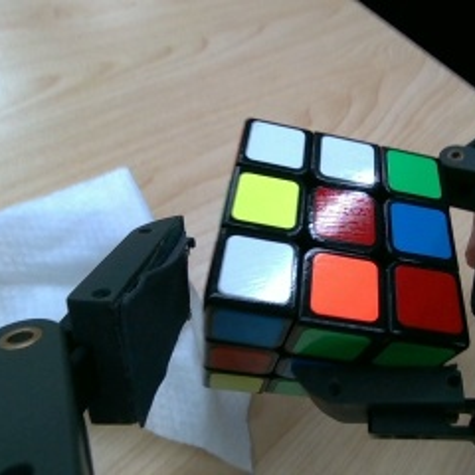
the cube aperture needed - 5 cm
the white tissue distance from lens - 17 cm
the cube at (345, 220) → the white tissue at (38, 246) length - 13 cm
